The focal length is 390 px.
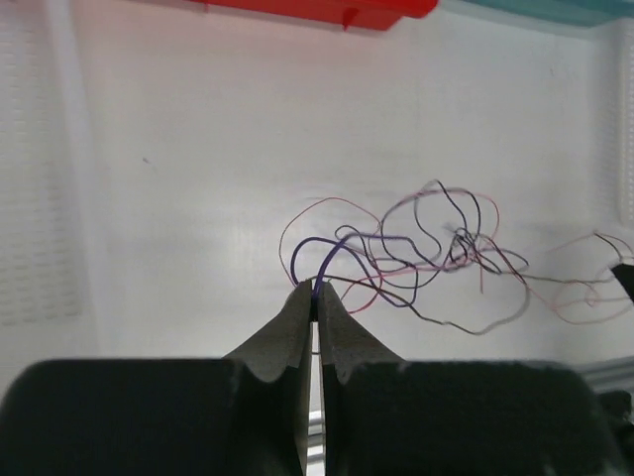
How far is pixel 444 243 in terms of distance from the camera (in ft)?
1.54

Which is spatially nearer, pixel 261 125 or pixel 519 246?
pixel 261 125

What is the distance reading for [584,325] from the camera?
0.54 m

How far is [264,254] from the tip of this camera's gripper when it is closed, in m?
0.26

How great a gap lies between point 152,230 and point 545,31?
0.57 metres

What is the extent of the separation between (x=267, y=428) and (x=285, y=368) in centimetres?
2.0

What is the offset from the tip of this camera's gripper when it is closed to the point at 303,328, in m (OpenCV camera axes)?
(0.001, 0.003, -0.055)

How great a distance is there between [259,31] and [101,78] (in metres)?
0.16

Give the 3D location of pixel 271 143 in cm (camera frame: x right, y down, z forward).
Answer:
(-3.7, -11.2, 40.7)

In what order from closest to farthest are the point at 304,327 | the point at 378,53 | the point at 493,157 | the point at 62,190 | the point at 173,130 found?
the point at 304,327
the point at 62,190
the point at 173,130
the point at 378,53
the point at 493,157

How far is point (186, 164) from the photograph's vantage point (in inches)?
15.14

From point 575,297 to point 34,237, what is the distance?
25.95 inches

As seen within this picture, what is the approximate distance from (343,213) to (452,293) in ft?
0.57

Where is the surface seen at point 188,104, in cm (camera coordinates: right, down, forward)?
(-11.8, -14.4, 38.3)

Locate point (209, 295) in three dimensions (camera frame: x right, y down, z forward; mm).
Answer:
(-100, 48, 396)

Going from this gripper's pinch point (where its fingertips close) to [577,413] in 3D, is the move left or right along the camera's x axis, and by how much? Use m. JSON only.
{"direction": "right", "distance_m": 0.022}

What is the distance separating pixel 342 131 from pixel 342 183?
0.06 metres

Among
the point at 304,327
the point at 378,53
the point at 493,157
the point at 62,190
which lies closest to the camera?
the point at 304,327

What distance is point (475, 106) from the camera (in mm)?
476

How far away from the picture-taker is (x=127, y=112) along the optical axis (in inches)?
14.50

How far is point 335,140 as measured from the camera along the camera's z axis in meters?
0.43

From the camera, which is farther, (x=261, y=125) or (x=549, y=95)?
(x=549, y=95)

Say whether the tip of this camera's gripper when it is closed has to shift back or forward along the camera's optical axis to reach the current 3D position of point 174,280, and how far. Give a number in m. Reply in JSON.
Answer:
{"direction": "forward", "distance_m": 0.237}

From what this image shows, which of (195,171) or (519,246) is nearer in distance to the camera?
(195,171)

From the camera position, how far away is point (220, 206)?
0.40 m

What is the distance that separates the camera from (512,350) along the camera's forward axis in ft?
1.66

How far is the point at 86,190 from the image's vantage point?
1.180 feet
